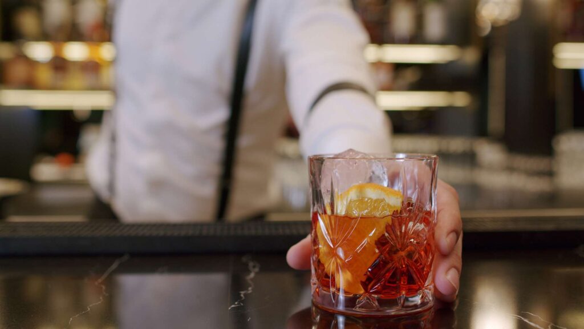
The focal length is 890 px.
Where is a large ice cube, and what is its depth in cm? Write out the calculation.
Location: (349, 172)
Opposite edges: (320, 181), (382, 163)
Size in pixels = √((382 - 320)² + (181 - 163)²) = 65 px
Physical size ≈ 4.2 cm
Distance from the camera = focal length · physical size / size in pixels = 890 · 4.2 / 65 = 57.5 cm
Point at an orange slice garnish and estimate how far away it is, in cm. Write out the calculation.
Location: (356, 233)
Opposite edges: (331, 287), (375, 184)
Size in pixels = √((375 - 331)² + (287 - 184)²) = 112 px
Physical size ≈ 7.2 cm
Distance from the camera = focal length · physical size / size in pixels = 890 · 7.2 / 112 = 57.2 cm
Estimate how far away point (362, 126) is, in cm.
80.7
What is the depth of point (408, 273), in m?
0.572
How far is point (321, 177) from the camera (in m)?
0.587
